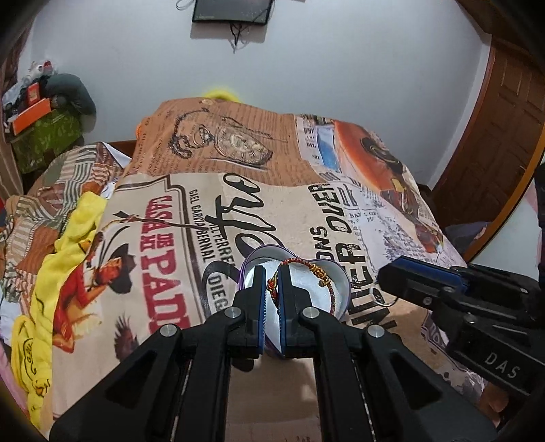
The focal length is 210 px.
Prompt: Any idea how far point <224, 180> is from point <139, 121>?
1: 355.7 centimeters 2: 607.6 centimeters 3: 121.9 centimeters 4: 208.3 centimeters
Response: 3

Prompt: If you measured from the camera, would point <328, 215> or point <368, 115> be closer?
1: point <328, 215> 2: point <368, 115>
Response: 1

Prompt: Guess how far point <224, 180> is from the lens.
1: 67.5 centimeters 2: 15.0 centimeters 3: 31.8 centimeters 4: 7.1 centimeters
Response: 3

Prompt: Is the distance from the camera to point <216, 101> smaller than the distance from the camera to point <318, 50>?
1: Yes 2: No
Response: 1

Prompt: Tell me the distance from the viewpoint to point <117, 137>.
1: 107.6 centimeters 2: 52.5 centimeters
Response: 1

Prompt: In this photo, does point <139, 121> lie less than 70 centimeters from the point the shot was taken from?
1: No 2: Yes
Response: 1

